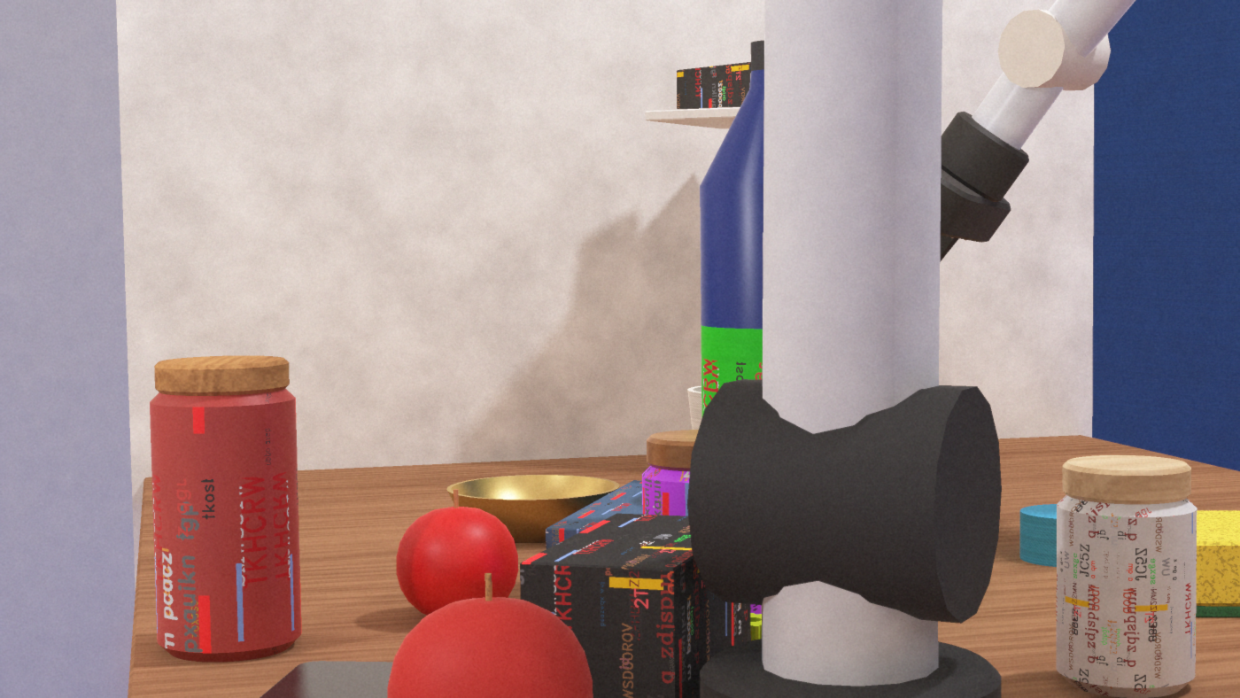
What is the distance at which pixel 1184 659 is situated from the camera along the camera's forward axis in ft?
2.674

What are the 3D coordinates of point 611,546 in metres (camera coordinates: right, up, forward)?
(-0.004, -0.086, 0.796)

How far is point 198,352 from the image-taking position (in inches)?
61.95

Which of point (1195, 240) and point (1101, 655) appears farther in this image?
point (1195, 240)

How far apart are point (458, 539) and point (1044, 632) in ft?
1.007

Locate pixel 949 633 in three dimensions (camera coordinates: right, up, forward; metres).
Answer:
(0.169, -0.146, 0.945)

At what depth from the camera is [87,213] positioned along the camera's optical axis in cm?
388.1

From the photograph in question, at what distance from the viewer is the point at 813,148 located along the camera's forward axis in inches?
27.57

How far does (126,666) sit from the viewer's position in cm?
397.6

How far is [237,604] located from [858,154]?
1.301ft

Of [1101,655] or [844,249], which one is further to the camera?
[1101,655]

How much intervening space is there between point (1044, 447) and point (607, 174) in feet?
1.550

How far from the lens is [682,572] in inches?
29.76

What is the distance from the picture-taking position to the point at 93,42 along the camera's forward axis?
3868 mm

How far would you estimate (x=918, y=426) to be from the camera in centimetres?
68.8

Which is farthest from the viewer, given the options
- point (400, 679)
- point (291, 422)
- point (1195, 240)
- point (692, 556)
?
point (1195, 240)

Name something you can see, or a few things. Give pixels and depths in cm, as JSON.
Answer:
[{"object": "box", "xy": [636, 605], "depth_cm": 74.9}]

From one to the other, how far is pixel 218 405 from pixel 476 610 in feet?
0.854
